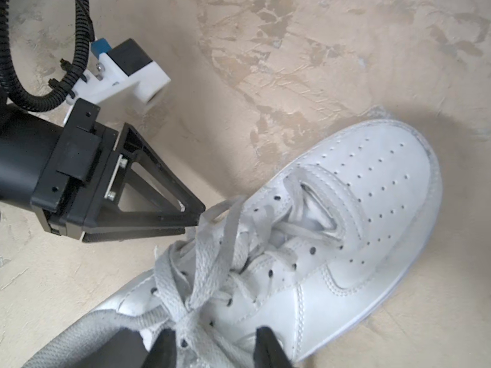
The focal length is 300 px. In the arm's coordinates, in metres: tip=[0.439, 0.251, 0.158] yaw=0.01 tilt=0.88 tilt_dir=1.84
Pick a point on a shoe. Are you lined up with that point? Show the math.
Shoe: pixel (292, 260)
Going straight down, the gripper lands at: (247, 332)
Error right in the picture ≈ 0.023 m
Error up in the picture ≈ 0.032 m
Picture right, in the arm's axes = (cos(yaw), sin(yaw)) = (cos(0.01), sin(0.01)) = (1.000, 0.010)
Picture up, in the arm's axes = (-sin(yaw), cos(yaw)) = (-0.010, 1.000)
Move = error right × picture right + error up × picture up = 0.023 × (1.000, 0.010) + 0.032 × (-0.010, 1.000) = (0.023, 0.032) m
New position = tip + move = (0.439, 0.251) + (0.023, 0.032) = (0.462, 0.283) m
Length of the move = √(0.023² + 0.032²) = 0.039 m
Lined up (within 0.02 m)? 0.039 ≥ 0.02, so no
